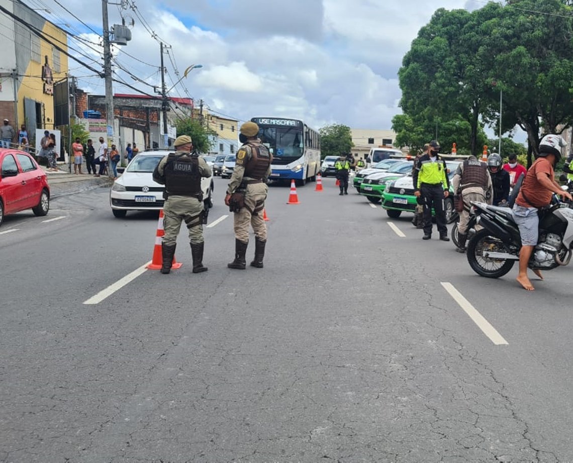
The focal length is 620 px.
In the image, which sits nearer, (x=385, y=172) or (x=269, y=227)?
(x=269, y=227)

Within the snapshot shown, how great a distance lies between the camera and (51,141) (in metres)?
28.5

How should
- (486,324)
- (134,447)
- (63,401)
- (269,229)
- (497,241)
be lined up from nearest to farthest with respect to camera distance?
(134,447) < (63,401) < (486,324) < (497,241) < (269,229)

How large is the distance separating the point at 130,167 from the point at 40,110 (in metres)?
23.5

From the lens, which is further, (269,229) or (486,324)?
(269,229)

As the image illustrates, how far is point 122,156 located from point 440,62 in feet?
60.9

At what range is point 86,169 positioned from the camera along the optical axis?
3641cm

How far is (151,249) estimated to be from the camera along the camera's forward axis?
1045 centimetres

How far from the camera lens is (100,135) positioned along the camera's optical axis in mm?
42281

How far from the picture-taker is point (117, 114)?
2808 inches

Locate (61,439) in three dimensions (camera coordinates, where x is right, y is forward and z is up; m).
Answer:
(-1.27, 3.52, -1.17)

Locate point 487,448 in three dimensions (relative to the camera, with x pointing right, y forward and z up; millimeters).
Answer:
(1108, 3439, -1196)

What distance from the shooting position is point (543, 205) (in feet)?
24.5

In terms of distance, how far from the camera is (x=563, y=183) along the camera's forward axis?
476 inches

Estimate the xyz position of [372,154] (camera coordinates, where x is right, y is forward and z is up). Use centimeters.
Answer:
(437, 3181, 394)

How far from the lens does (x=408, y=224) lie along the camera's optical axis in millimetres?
14836

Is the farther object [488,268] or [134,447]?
[488,268]

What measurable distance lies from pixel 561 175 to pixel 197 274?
7680mm

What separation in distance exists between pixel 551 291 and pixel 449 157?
10.9m

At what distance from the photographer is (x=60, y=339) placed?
5.36 meters

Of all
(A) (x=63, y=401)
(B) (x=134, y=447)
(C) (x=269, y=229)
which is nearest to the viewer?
(B) (x=134, y=447)

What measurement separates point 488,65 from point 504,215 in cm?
2819

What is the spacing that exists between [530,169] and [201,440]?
216 inches
